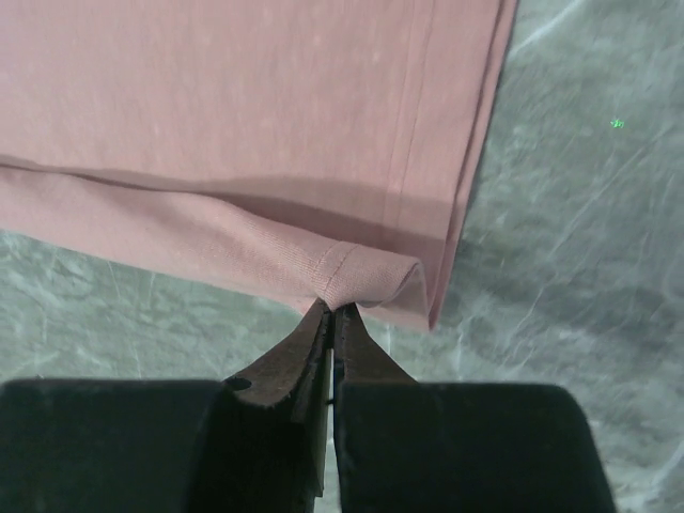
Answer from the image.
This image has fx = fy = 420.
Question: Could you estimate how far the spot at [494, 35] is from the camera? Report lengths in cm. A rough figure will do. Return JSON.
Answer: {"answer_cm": 13}

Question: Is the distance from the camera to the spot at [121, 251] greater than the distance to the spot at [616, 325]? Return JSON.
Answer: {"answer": true}

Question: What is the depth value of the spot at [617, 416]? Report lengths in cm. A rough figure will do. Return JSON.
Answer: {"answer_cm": 17}

